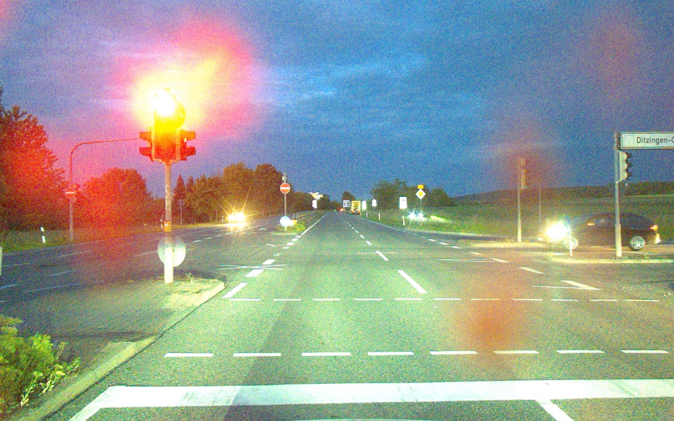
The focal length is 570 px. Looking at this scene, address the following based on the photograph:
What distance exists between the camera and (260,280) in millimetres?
12556

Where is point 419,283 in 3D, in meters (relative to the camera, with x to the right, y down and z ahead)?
(1.74, 1.45, 11.99)

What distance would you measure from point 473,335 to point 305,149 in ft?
93.7

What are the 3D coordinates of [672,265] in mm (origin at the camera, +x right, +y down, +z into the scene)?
(9565, 1482, 16228)

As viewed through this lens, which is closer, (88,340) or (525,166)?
(88,340)

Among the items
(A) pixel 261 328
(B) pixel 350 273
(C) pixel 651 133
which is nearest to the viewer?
(A) pixel 261 328

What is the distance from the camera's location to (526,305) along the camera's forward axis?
30.7 feet

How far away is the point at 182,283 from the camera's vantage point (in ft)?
35.0

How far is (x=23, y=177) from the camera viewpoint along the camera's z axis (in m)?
35.9

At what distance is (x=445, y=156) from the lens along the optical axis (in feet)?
149

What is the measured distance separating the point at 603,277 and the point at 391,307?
23.7 ft

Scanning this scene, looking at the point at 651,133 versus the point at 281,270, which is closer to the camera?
the point at 281,270

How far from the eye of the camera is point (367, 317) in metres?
8.17

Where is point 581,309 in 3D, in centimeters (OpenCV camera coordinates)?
(385, 149, 897)

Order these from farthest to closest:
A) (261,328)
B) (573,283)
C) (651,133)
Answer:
(651,133)
(573,283)
(261,328)

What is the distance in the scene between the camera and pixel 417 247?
78.1ft

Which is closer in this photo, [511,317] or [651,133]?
[511,317]

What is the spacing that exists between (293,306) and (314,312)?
0.67 meters

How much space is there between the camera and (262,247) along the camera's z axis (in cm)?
2367

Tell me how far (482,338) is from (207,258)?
43.8 feet

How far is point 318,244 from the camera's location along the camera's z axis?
25.5 meters

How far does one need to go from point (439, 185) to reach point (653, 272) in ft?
103

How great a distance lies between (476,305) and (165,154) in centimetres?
598
